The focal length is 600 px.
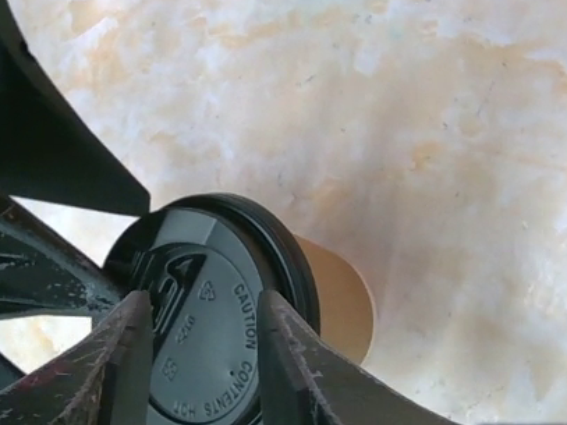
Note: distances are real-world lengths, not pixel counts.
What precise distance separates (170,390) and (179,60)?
0.217 m

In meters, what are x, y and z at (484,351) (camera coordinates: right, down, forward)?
(0.080, 0.056, 0.249)

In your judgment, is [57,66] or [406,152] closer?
[406,152]

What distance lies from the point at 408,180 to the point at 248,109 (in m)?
0.097

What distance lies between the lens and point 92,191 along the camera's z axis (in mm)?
245

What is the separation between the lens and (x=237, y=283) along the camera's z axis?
0.189 m

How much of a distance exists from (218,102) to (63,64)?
144 mm

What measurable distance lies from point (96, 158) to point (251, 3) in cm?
14.5

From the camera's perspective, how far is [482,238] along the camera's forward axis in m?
0.256

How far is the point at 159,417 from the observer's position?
0.649ft

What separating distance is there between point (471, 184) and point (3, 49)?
0.630ft

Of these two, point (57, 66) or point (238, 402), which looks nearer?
point (238, 402)

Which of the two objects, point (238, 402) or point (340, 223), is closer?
point (238, 402)

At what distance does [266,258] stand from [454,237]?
105 millimetres

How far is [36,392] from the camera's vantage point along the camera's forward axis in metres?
0.082

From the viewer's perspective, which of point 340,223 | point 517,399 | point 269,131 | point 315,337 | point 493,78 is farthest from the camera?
point 269,131

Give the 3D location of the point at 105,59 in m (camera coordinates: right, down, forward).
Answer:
(-0.118, -0.101, 0.387)

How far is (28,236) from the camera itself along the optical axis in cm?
18.0

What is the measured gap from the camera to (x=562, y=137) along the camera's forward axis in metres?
0.246

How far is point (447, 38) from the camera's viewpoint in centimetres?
27.4

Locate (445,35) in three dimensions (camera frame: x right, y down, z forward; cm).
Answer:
(7.0, -7.8, 27.5)

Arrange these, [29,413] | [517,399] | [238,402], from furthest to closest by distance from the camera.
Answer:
[517,399]
[238,402]
[29,413]

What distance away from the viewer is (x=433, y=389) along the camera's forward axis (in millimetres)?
257
